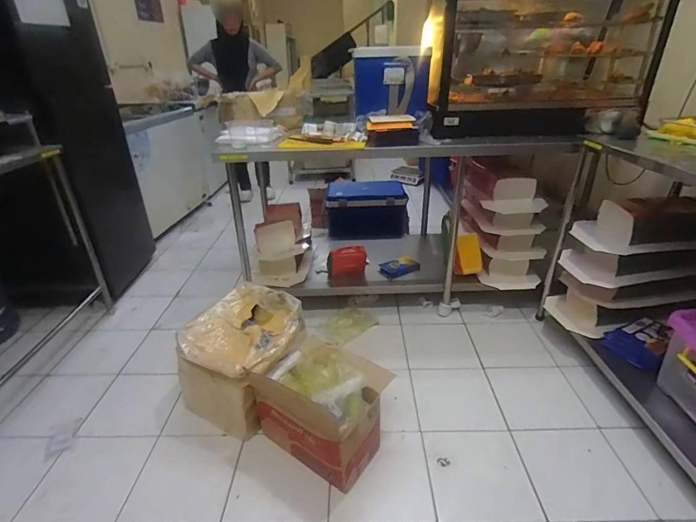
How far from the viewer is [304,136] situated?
5.229 feet

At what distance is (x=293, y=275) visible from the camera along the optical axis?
1.813m

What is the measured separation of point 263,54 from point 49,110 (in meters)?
1.434

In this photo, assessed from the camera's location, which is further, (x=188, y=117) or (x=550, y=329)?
(x=188, y=117)

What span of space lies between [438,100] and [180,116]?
176.5 centimetres

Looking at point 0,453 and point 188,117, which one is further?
point 188,117

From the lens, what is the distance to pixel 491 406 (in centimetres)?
138.4

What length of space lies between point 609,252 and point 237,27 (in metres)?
2.340

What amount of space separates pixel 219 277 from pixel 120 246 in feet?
1.617

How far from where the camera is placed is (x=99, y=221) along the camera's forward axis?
1.779 meters

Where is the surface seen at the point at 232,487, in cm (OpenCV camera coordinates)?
(-34.2, 67.1, 117.2)

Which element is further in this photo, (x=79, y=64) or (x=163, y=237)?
(x=163, y=237)

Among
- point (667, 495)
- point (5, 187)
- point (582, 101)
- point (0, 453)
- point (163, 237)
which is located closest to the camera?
point (667, 495)

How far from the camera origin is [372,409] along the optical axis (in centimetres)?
114.0

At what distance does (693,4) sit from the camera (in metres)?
1.801

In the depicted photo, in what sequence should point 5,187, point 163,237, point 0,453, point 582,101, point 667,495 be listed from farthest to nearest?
point 163,237 > point 582,101 > point 5,187 > point 0,453 > point 667,495

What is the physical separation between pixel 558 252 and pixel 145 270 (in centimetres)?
208.0

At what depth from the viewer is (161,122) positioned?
2388 millimetres

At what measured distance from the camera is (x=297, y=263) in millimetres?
1845

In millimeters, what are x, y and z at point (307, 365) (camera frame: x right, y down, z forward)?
(-124, 318, 1195)

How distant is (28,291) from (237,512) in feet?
4.971

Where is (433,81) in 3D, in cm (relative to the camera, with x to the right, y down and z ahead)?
(32.9, -68.5, 150.8)

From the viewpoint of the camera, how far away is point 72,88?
4.977ft
